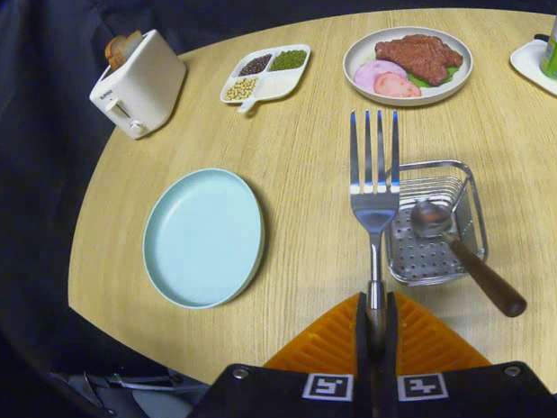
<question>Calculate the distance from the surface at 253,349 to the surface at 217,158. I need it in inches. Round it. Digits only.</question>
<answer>13</answer>
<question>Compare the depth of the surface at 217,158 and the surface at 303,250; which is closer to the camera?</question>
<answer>surface at 303,250</answer>
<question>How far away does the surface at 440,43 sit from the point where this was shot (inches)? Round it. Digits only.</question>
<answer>14</answer>
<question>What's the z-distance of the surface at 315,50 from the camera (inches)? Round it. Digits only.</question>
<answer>20</answer>
